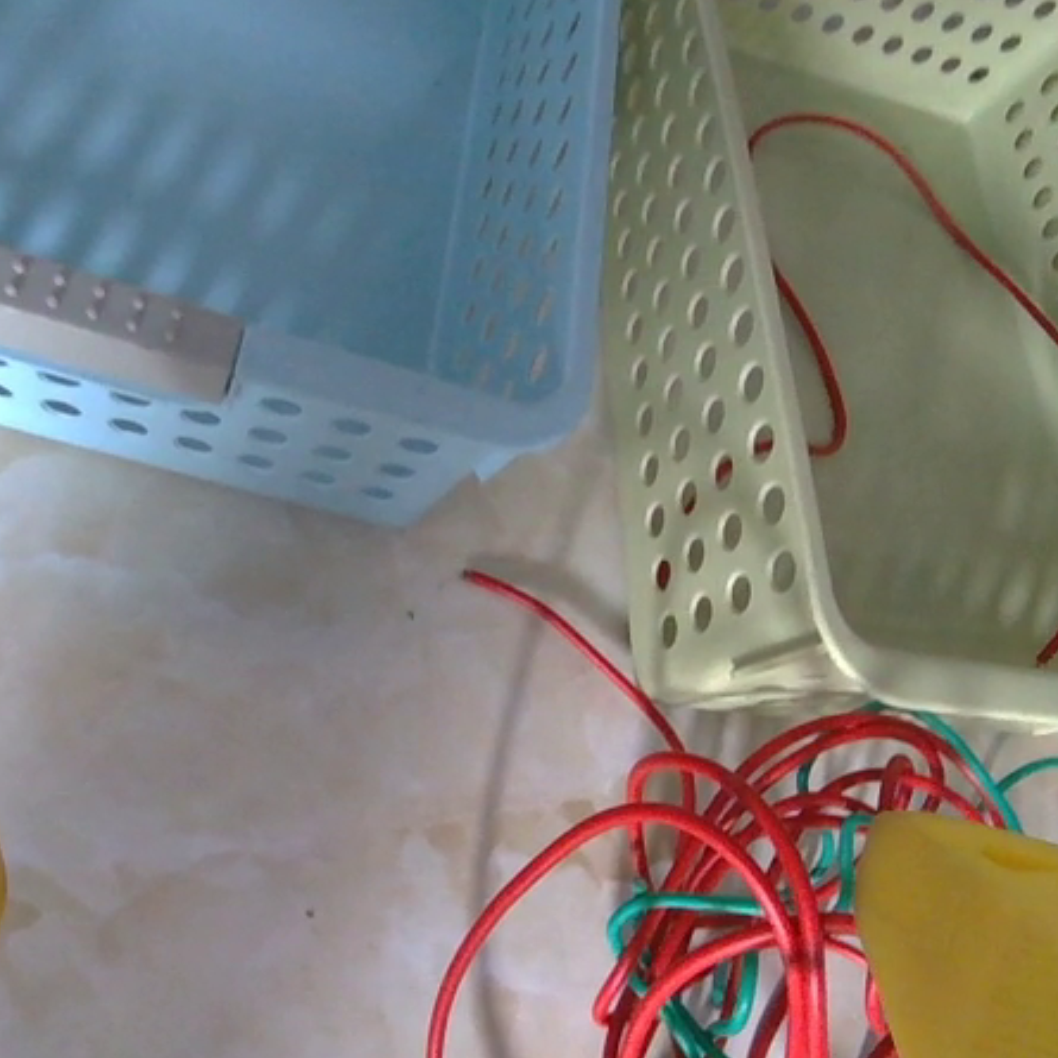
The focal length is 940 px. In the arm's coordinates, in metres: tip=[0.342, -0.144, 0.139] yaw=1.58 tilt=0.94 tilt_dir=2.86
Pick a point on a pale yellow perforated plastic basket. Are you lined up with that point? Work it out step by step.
Pale yellow perforated plastic basket: at (904, 567)
Going straight down, the gripper lands at: (218, 899)
Offset right in the picture ≈ 0.207 m
Offset up in the picture ≈ 0.102 m
Picture right, in the arm's axes = (cos(yaw), sin(yaw)) = (cos(1.58), sin(1.58)) = (-0.009, 1.000)
Picture up, in the arm's axes = (-sin(yaw), cos(yaw)) = (-1.000, -0.009)
Move = offset right × picture right + offset up × picture up = 0.207 × (-0.009, 1.000) + 0.102 × (-1.000, -0.009) = (-0.104, 0.206) m
Target = tip + move = (0.342, -0.144) + (-0.104, 0.206) = (0.238, 0.062) m
Distance to move = √((-0.104)² + 0.206²) = 0.231 m
Lined up (within 0.02 m)? 0.231 ≥ 0.02, so no
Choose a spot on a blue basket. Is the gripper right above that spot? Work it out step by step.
Blue basket: at (234, 210)
Going straight down, the gripper lands at: (218, 899)
Offset right in the picture ≈ -0.014 m
Offset up in the picture ≈ 0.179 m
Picture right, in the arm's axes = (cos(yaw), sin(yaw)) = (cos(1.58), sin(1.58)) = (-0.009, 1.000)
Picture up, in the arm's axes = (-sin(yaw), cos(yaw)) = (-1.000, -0.009)
Move = offset right × picture right + offset up × picture up = -0.014 × (-0.009, 1.000) + 0.179 × (-1.000, -0.009) = (-0.179, -0.016) m
Target = tip + move = (0.342, -0.144) + (-0.179, -0.016) = (0.163, -0.160) m
Distance to move = √((-0.179)² + (-0.016)²) = 0.180 m
Lined up (within 0.02 m)? 0.180 ≥ 0.02, so no
